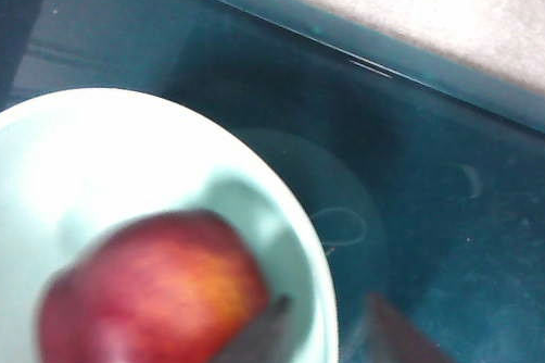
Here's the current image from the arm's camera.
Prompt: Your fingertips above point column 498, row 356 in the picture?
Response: Yes.

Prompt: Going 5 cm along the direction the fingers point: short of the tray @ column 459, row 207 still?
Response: No.

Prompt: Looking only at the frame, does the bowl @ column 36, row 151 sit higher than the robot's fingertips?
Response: Yes.

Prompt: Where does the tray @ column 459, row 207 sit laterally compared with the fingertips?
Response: 4 cm to the right to line up with the tray @ column 459, row 207.

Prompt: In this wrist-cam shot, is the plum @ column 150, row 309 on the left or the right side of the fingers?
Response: That's left.

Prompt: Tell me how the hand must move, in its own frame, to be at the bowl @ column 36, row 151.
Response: The TCP reaches the bowl @ column 36, row 151 after a tool-frame translation of 7 cm to the left, 4 cm up and 2 cm forward.

